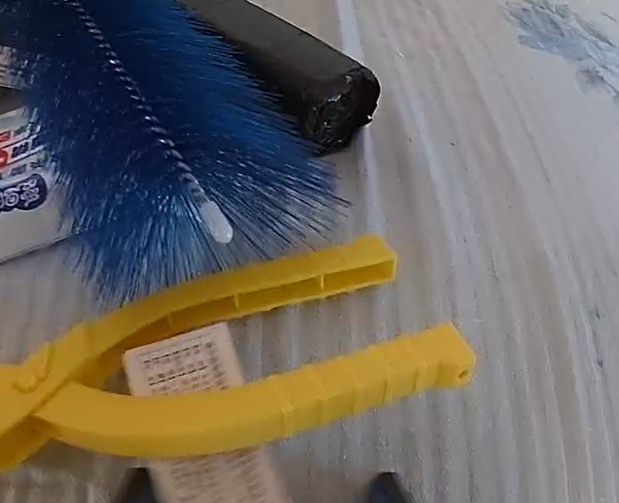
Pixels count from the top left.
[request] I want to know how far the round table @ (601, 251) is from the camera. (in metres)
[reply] 0.171 m
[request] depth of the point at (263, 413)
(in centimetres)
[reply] 9.6 cm
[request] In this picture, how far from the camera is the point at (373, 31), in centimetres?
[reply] 22.8 cm
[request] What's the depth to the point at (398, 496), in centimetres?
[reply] 9.7 cm
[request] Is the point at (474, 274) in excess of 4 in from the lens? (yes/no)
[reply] yes
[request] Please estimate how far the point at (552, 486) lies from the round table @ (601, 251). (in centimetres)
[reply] 9.0 cm
